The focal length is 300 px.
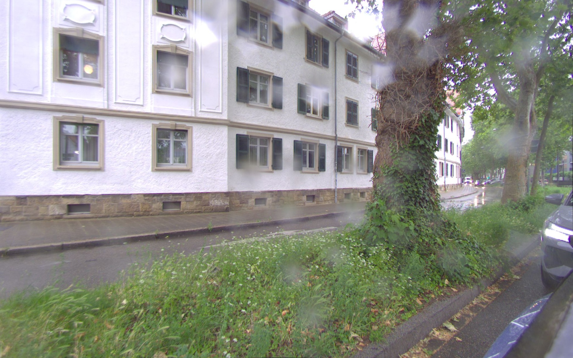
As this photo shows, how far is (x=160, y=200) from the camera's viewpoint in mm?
11620

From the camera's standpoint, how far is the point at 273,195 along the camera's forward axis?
1448cm

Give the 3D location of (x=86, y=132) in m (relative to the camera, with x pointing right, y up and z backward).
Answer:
(-7.42, 1.57, -11.22)

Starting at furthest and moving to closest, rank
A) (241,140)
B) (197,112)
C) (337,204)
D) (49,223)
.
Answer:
(337,204), (241,140), (197,112), (49,223)

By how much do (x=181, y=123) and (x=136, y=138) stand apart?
1772 mm

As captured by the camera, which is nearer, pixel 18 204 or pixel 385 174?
pixel 385 174

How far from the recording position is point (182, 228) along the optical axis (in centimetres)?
891

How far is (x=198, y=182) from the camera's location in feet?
40.5

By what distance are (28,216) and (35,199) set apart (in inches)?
22.3

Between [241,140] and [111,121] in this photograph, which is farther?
[241,140]

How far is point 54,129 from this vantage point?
406 inches

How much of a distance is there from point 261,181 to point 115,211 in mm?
6183

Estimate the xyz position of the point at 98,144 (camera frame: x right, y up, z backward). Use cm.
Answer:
(-680, 111, -1093)

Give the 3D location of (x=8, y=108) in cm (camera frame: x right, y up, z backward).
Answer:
(-908, 214, -981)

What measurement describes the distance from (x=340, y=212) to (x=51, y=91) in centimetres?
1191

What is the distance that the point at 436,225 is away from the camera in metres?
7.78

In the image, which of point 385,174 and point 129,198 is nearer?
point 385,174

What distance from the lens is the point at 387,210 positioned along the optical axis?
13.4 feet

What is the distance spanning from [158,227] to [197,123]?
488 centimetres

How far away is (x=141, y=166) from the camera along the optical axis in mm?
11455

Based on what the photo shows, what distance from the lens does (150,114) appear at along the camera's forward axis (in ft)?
37.8

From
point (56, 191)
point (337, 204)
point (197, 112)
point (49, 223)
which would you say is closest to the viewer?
point (49, 223)

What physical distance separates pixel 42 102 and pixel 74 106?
92cm
